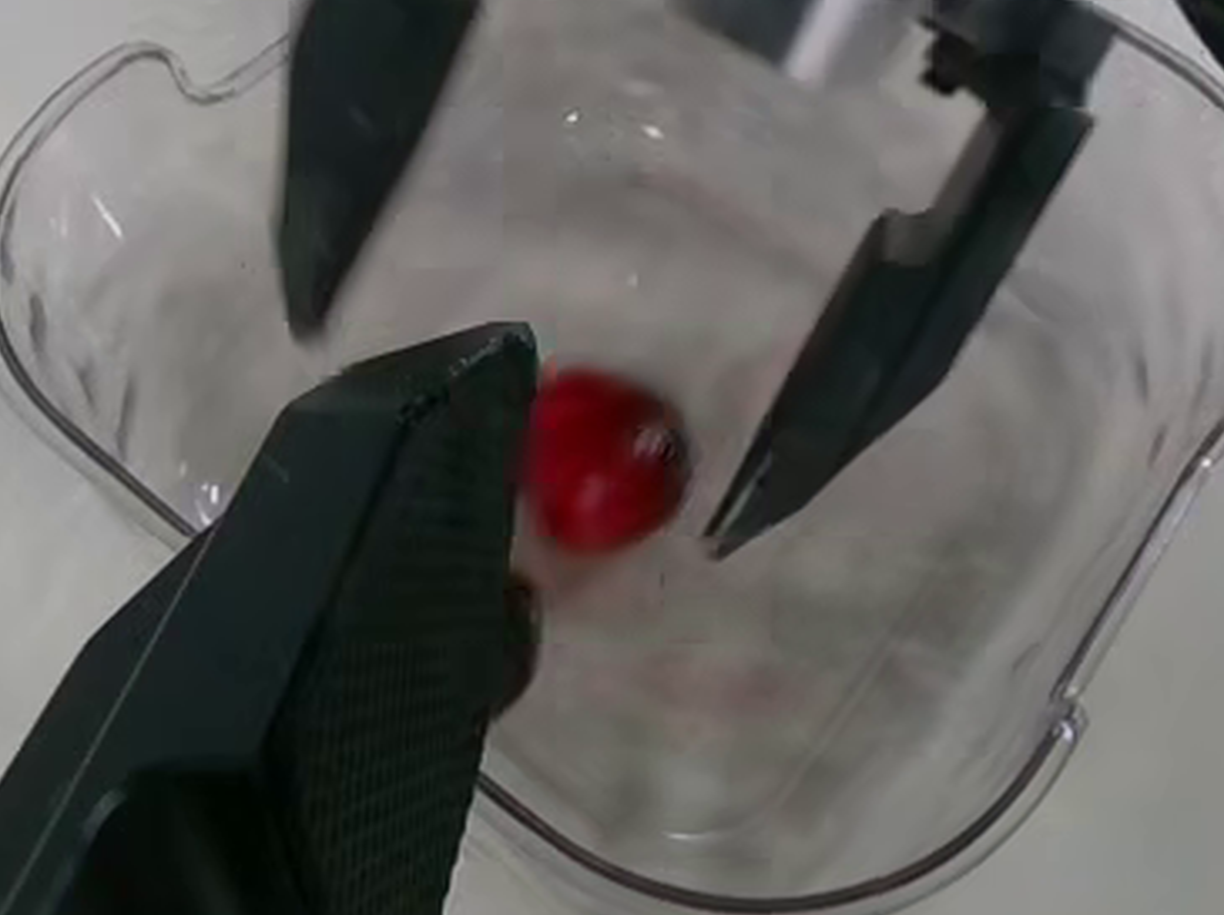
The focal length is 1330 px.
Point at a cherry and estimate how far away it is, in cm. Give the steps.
Position in the image: (605, 437)
Opposite edges: (606, 373), (606, 551)
Apparent size = 551 − 373 = 178 px
True size ≈ 3.0 cm
Depth = focal length × true size ÷ apparent size = 1330 × 3.0 ÷ 178 = 22.4 cm
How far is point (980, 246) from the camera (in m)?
0.15
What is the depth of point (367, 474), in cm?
7.0
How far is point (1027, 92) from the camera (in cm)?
14.4
